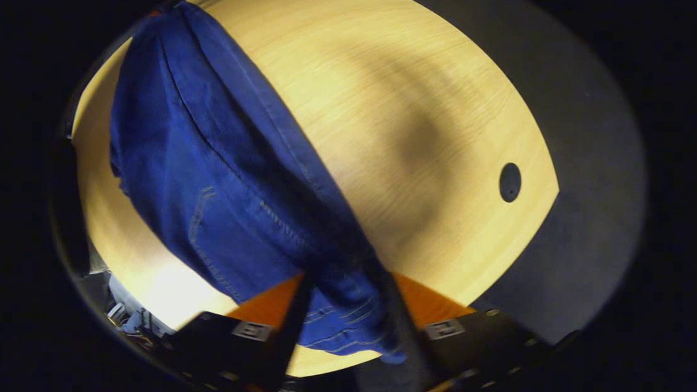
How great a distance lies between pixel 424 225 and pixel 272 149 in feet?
0.479

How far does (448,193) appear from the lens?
0.168 metres

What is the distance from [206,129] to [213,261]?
0.122 meters

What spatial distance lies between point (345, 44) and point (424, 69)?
7.8 cm

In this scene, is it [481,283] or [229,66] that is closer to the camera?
[229,66]

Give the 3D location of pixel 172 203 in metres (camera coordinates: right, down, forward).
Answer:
(-0.148, 0.009, 0.119)

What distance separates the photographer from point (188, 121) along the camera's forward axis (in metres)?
0.109

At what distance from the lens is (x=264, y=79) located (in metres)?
0.121

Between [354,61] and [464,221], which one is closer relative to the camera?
[354,61]

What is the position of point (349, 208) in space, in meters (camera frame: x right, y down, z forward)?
(0.001, 0.011, 0.153)

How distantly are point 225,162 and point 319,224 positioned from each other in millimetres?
87

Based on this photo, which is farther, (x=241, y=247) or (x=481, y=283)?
(x=481, y=283)

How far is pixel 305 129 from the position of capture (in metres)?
0.137

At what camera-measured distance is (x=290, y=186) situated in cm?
13.9

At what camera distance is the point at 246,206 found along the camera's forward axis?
0.422 feet

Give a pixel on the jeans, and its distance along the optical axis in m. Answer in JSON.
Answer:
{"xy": [211, 180], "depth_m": 0.123}

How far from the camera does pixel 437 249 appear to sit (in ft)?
0.578

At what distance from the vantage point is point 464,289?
0.198 m

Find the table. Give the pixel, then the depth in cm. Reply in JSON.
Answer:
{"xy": [411, 118], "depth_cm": 15.0}
